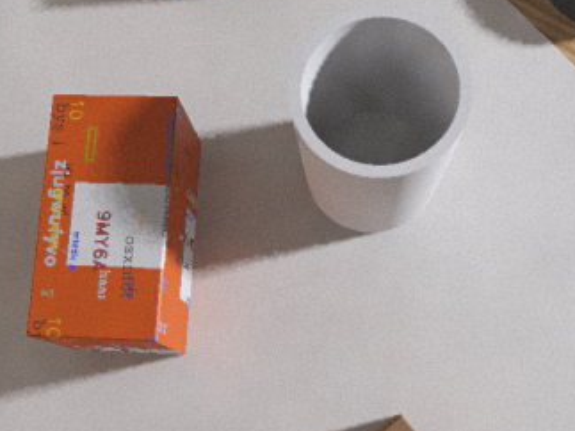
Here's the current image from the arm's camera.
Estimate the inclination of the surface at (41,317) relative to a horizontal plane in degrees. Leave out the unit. 0
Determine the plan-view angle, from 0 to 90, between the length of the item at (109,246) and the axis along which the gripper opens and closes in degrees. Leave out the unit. 85
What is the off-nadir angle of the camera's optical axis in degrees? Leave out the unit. 15
